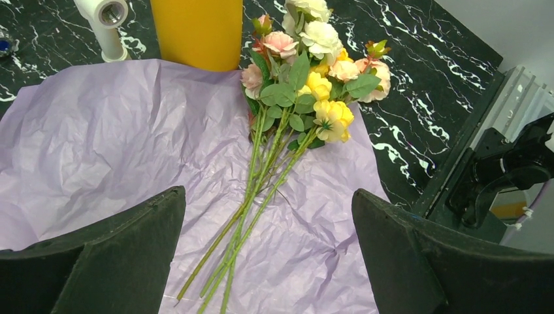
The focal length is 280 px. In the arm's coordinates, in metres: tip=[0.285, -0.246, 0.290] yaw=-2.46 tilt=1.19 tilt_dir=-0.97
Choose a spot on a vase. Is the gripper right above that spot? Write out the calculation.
Vase: at (198, 24)
Where the gripper would land: (231, 227)
Gap right in the image ≈ -0.057 m
Gap up in the image ≈ 0.216 m
Image right, in the arm's axes = (cos(yaw), sin(yaw)) = (cos(-2.46), sin(-2.46)) = (-0.777, -0.630)
Image up, in the arm's axes = (-sin(yaw), cos(yaw)) = (0.630, -0.777)
Move = gap right × image right + gap up × image up = -0.057 × (-0.777, -0.630) + 0.216 × (0.630, -0.777) = (0.180, -0.132) m
Target = tip + move = (0.285, -0.246) + (0.180, -0.132) = (0.465, -0.378) m
Distance to move = √(0.180² + (-0.132)²) = 0.223 m
Lined up (within 0.02 m)? 0.223 ≥ 0.02, so no
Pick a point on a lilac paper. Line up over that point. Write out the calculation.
Lilac paper: at (127, 129)
Where the gripper would land: (231, 227)
Gap right in the image ≈ -0.141 m
Gap up in the image ≈ 0.117 m
Image right, in the arm's axes = (cos(yaw), sin(yaw)) = (cos(-2.46), sin(-2.46)) = (-0.777, -0.630)
Image up, in the arm's axes = (-sin(yaw), cos(yaw)) = (0.630, -0.777)
Move = gap right × image right + gap up × image up = -0.141 × (-0.777, -0.630) + 0.117 × (0.630, -0.777) = (0.183, -0.002) m
Target = tip + move = (0.285, -0.246) + (0.183, -0.002) = (0.468, -0.248) m
Distance to move = √(0.183² + (-0.002)²) = 0.183 m
Lined up before moving (within 0.02 m)? 0.183 ≥ 0.02, so no
